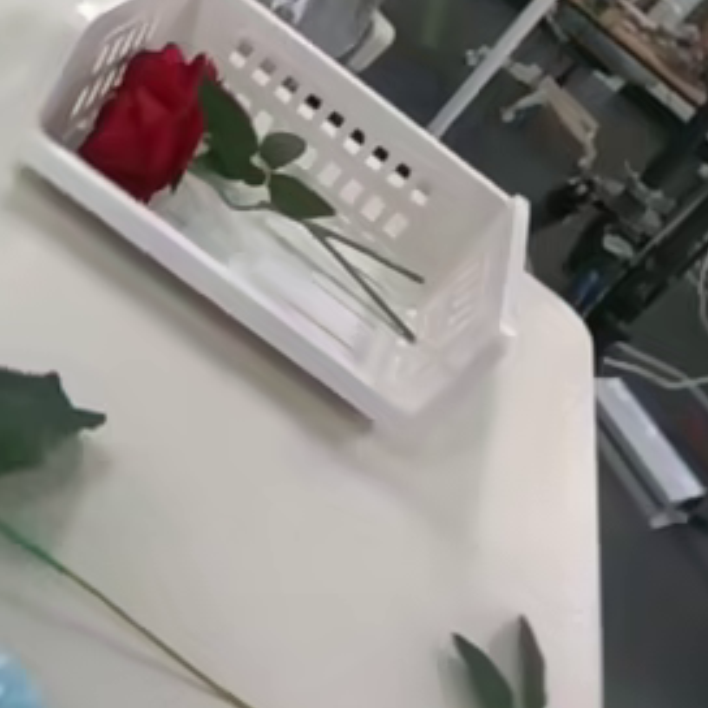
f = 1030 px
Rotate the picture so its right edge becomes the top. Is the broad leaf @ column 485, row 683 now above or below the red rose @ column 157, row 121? above
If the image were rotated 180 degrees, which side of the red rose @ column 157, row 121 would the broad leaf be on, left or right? left
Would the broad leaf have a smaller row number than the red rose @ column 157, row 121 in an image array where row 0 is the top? no
